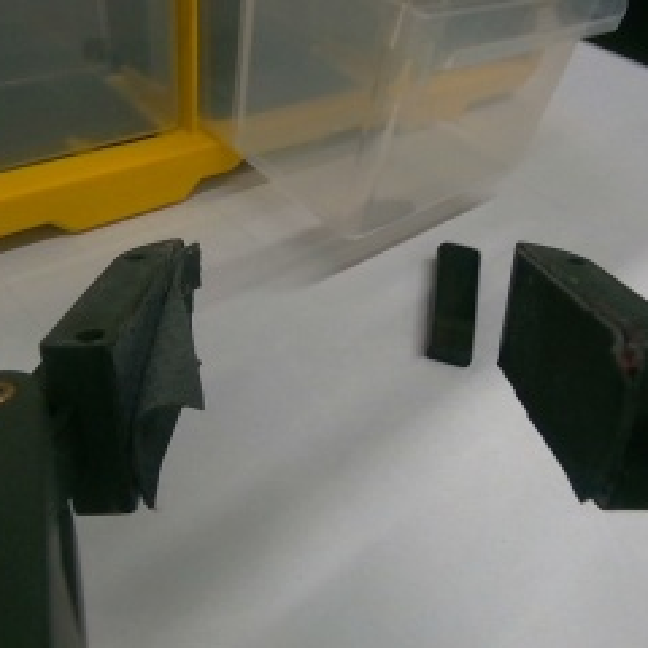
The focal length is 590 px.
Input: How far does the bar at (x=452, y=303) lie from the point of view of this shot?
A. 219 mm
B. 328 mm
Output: A
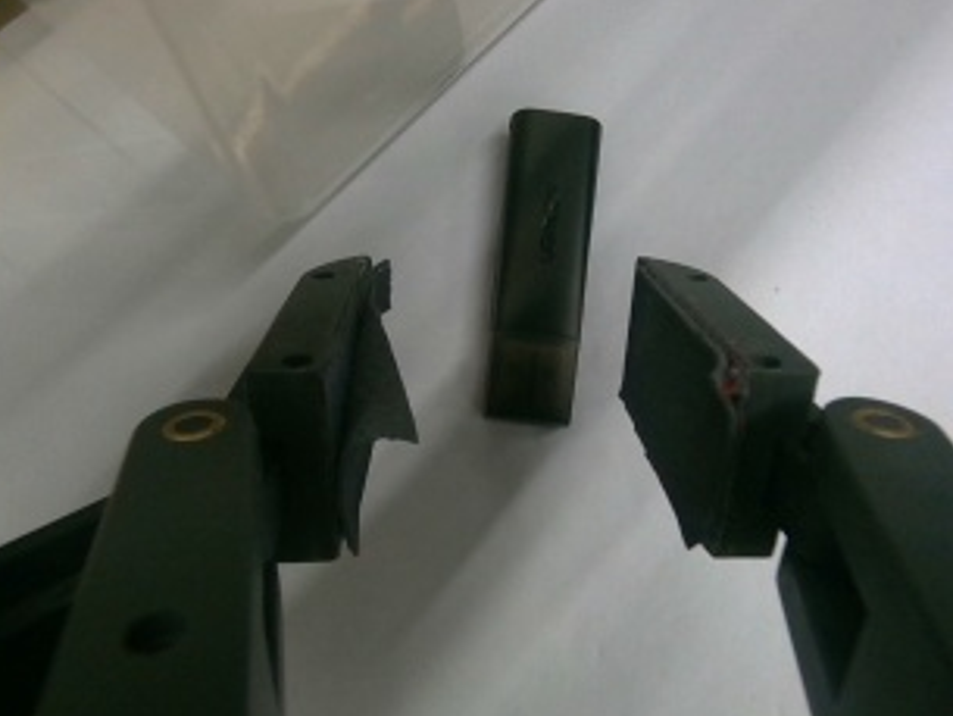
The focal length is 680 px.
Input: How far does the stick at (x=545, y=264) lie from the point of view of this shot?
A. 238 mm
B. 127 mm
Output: B
